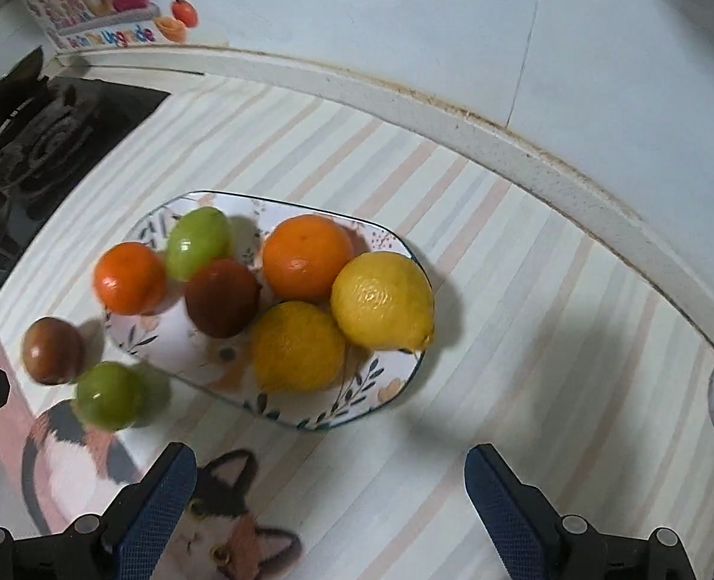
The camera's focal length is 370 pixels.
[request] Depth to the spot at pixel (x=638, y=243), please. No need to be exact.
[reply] 26 centimetres, roughly.
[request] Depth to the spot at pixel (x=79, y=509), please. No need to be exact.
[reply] 21 centimetres, roughly.
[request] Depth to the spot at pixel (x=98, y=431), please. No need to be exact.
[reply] 25 centimetres, roughly.
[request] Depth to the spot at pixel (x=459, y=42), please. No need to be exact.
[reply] 25 centimetres, roughly.
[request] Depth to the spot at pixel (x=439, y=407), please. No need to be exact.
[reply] 24 centimetres, roughly.
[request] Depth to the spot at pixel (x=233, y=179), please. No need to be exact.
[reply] 35 centimetres, roughly.
